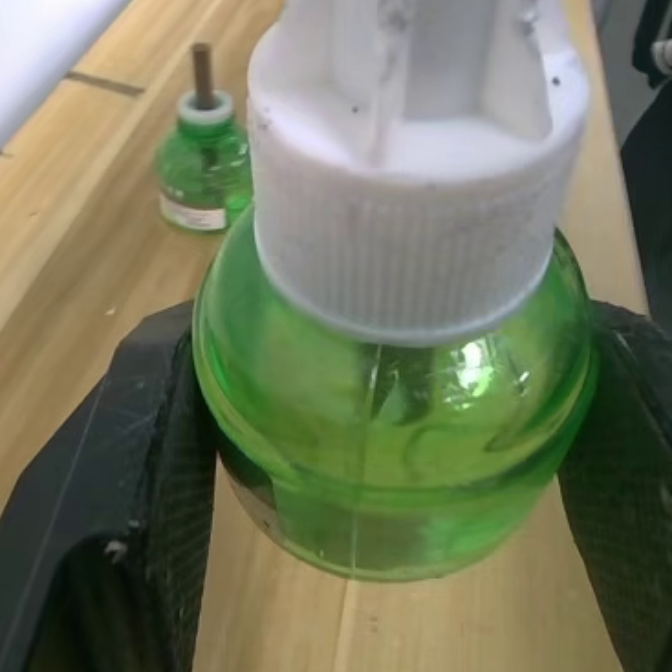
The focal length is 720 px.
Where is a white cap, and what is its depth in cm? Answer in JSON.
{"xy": [418, 83], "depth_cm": 5.4}
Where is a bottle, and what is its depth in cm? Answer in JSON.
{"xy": [202, 160], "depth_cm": 28.0}
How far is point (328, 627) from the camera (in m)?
0.182
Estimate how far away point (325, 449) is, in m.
0.067
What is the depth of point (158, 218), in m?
0.294
